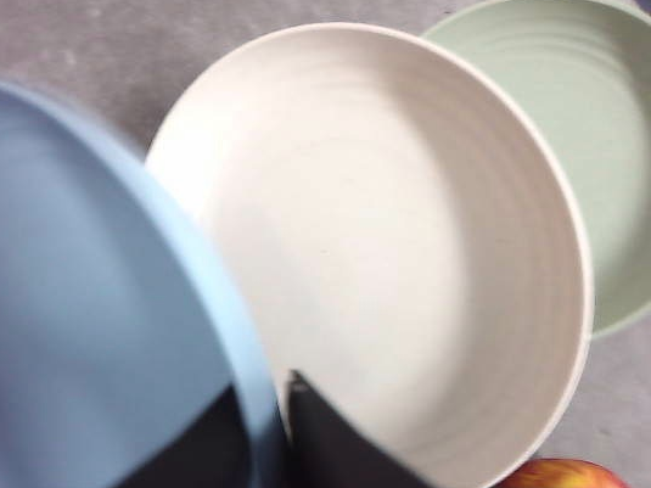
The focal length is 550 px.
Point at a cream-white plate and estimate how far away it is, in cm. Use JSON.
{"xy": [387, 209], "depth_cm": 22.8}
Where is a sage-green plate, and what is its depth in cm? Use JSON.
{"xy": [568, 54], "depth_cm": 30.9}
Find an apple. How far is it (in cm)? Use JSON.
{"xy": [542, 476], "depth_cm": 31.9}
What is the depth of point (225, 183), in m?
0.259
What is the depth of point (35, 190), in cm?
17.2
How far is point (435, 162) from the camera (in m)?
0.213
